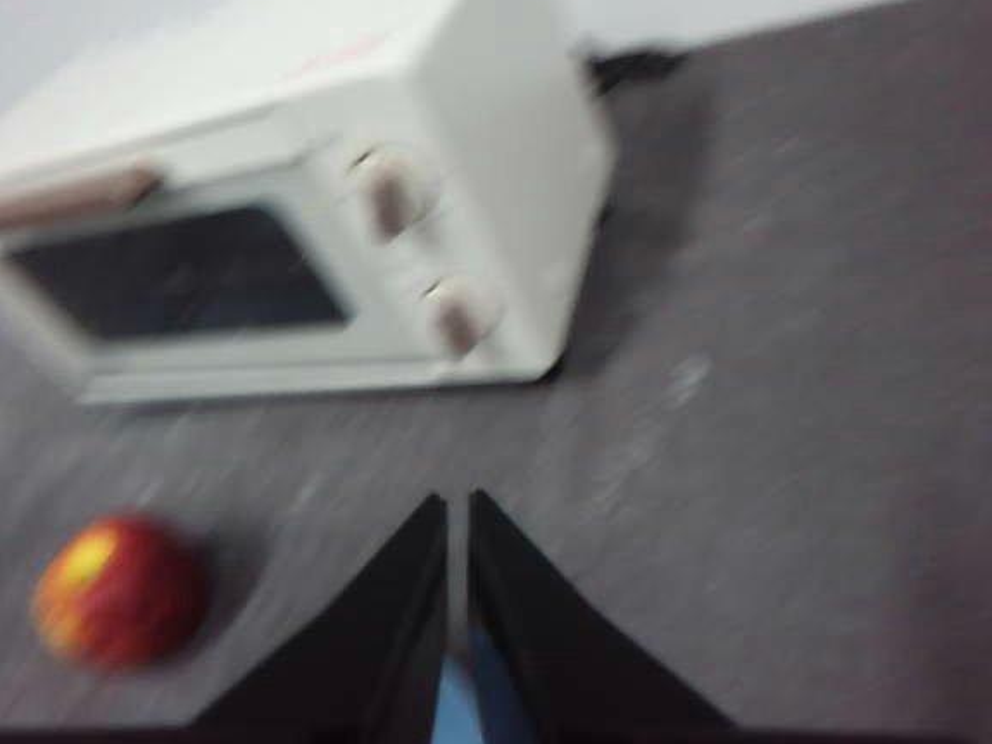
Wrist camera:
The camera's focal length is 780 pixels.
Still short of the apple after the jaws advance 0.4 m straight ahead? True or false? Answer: False.
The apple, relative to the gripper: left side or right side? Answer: Left.
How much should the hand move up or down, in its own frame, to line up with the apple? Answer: Down 0.171 m.
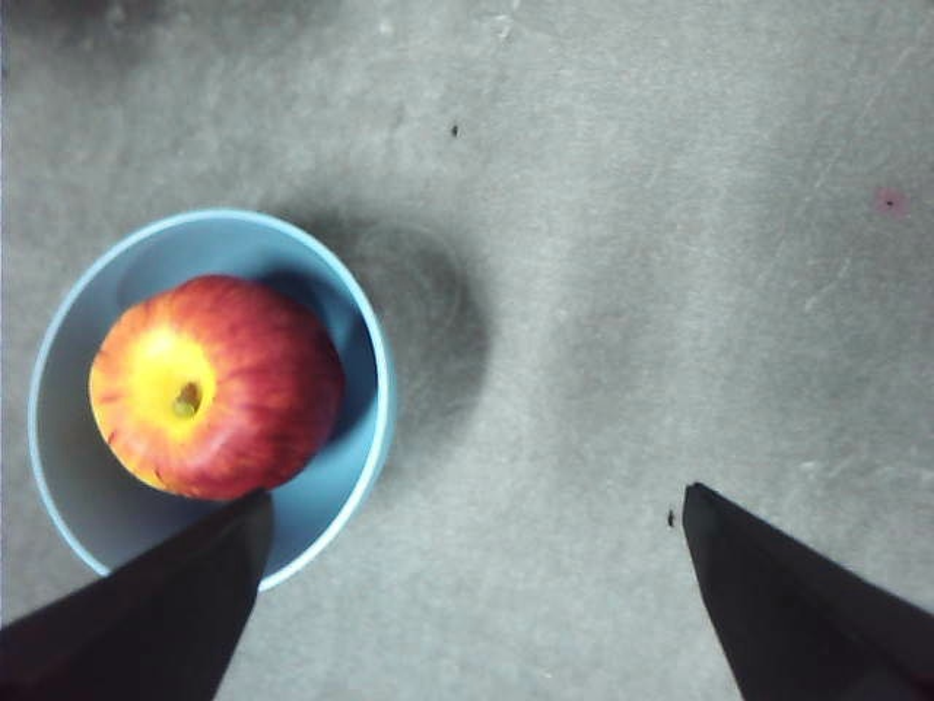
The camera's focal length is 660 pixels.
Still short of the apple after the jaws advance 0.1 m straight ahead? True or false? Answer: False.
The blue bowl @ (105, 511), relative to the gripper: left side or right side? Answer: Left.
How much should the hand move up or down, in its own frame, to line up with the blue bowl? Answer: Down 0.053 m.
